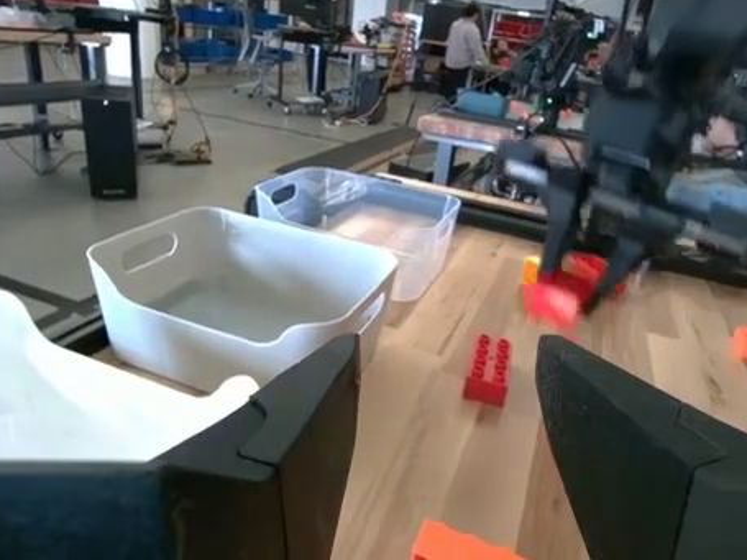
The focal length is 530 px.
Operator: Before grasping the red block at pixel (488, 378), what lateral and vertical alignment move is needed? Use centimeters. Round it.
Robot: Along its own axes, the gripper should go toward the red block at pixel (488, 378) by 5 centimetres to the right and 16 centimetres down.
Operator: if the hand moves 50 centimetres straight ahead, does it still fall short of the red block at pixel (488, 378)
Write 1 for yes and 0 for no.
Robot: 0
